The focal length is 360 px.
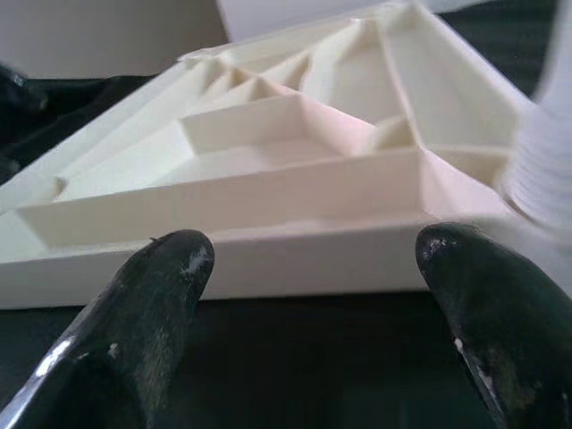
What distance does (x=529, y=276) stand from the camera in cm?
6.8

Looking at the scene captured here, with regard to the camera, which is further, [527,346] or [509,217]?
[509,217]

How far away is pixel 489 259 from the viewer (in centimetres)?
7.5

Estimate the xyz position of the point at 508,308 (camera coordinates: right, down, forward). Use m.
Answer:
(0.040, 0.018, 0.065)

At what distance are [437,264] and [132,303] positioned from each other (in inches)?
2.71

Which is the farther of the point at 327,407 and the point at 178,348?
the point at 327,407

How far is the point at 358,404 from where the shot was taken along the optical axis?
112 millimetres

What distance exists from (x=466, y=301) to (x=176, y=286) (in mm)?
61

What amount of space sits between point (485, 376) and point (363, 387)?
0.055 meters

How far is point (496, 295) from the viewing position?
6.8cm

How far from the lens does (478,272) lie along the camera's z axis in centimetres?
7.4

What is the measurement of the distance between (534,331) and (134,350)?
0.068m

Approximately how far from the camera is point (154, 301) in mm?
69

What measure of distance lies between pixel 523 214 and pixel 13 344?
0.687ft

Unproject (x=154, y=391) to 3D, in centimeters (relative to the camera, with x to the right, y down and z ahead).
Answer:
(-2.4, 3.4, 6.6)

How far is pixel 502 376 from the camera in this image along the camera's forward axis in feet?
0.210

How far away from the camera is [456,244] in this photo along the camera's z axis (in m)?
0.084

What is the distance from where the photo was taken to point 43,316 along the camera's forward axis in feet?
0.558

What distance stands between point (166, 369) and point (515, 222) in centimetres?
9.0

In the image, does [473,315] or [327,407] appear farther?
[327,407]

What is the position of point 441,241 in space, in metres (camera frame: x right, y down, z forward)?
(0.038, 0.008, 0.088)
